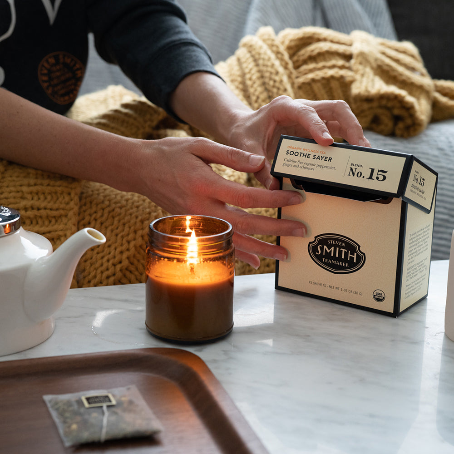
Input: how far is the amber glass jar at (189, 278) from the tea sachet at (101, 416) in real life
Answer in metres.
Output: approximately 0.139 m
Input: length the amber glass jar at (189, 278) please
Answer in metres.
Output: approximately 0.101 m
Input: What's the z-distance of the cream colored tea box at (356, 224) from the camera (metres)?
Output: approximately 0.709 m
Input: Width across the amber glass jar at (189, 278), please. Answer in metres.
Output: approximately 0.069 m
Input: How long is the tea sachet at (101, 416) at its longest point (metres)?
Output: approximately 0.072 m
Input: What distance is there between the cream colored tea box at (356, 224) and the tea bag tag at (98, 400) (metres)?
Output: approximately 0.269 m
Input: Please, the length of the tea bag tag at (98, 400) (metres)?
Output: approximately 0.023 m
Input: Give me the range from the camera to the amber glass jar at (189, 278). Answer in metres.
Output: approximately 0.658 m
